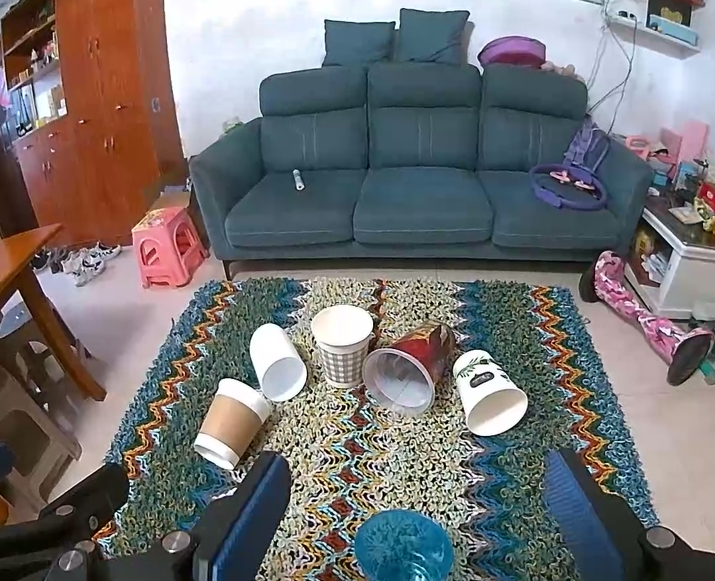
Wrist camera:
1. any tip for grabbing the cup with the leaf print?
Grip it lightly around the side so the thin wall doesn't get crushed.
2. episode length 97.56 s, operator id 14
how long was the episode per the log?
The episode was 97.56 s long.
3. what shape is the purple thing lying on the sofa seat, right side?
Roughly a ring
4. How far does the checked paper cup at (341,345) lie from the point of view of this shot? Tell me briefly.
The checked paper cup at (341,345) sits about 447 mm away.
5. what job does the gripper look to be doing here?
It looks like it's picking up or sorting the cups on the rug.
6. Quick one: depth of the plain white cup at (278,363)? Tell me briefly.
462 mm or so.
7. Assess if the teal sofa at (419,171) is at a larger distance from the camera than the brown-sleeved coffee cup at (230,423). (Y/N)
Y.
